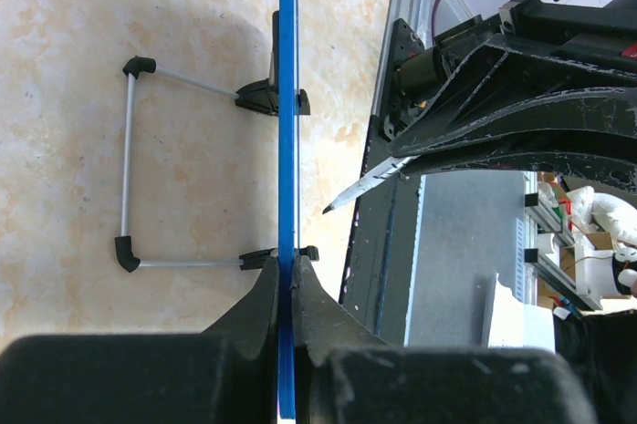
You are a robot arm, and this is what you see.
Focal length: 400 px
Along the gripper's forward direction, how far do the fingertips have left to the marker? Report lengths in cm. No need to be exact. Don't use digits.
=> ten centimetres
Sideways move to line up with the marker, please. Report lengths in cm. No need to be exact. Don't use digits.
=> right by six centimetres
